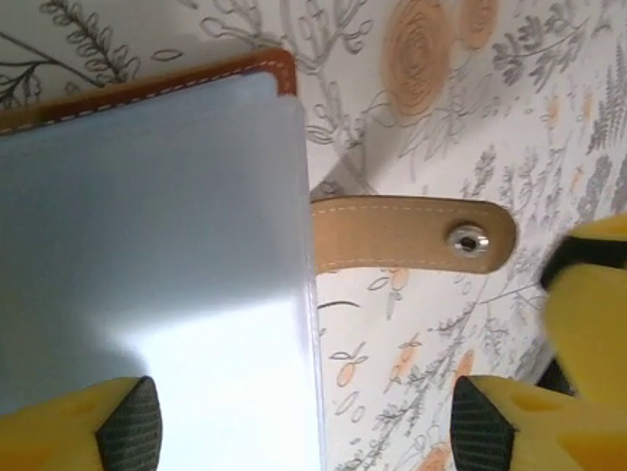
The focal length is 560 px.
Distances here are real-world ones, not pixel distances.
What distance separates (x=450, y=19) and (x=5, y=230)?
14.7 cm

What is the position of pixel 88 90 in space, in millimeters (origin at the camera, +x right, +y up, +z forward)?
(-38, 24, 92)

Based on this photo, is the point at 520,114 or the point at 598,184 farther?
the point at 598,184

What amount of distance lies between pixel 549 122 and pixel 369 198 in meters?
0.170

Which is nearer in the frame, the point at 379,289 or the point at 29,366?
the point at 29,366

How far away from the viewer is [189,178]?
4.02 inches

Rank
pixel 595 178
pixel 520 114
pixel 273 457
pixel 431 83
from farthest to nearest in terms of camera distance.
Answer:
pixel 595 178 → pixel 520 114 → pixel 431 83 → pixel 273 457

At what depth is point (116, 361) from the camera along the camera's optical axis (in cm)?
10.2

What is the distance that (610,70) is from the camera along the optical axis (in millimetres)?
335

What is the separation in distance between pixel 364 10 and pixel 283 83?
0.118ft

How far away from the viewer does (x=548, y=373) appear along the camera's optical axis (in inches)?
15.93

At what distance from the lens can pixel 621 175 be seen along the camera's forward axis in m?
0.434

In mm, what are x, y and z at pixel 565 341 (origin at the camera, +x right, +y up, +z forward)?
(50, -21, 115)

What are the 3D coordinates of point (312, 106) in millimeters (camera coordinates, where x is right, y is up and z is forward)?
(0, 32, 137)

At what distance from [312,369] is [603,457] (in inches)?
3.22

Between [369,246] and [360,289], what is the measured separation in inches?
1.25

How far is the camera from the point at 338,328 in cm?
17.5

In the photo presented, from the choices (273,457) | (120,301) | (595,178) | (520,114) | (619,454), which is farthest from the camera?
(595,178)

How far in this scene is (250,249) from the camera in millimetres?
118

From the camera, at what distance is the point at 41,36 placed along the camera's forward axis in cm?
8.3

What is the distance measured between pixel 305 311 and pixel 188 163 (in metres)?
0.052

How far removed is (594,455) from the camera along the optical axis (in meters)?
0.074

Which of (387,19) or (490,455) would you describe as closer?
(490,455)
